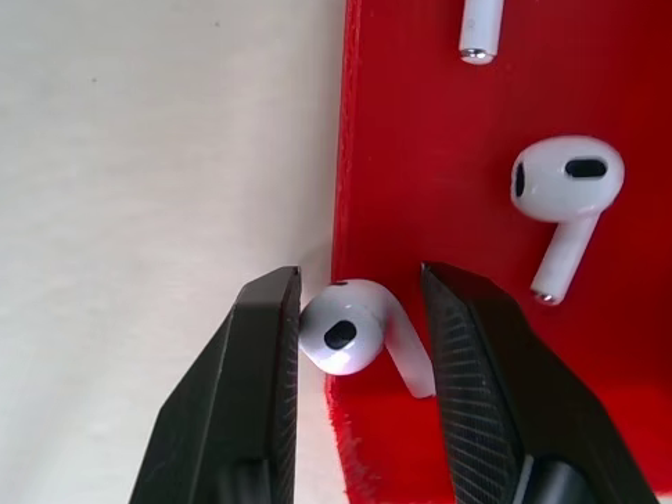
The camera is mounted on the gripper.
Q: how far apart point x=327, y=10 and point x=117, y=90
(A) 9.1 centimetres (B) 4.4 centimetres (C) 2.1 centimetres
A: (B)
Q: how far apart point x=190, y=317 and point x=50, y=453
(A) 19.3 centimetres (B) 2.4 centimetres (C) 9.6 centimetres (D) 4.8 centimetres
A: (D)
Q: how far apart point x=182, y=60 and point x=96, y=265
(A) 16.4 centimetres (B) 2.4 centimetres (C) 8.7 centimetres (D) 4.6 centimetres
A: (D)
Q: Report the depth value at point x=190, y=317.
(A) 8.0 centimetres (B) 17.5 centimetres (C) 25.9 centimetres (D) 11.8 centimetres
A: (D)
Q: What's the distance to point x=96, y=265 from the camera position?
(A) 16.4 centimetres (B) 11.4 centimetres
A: (B)
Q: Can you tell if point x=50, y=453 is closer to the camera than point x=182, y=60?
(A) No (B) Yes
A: (A)
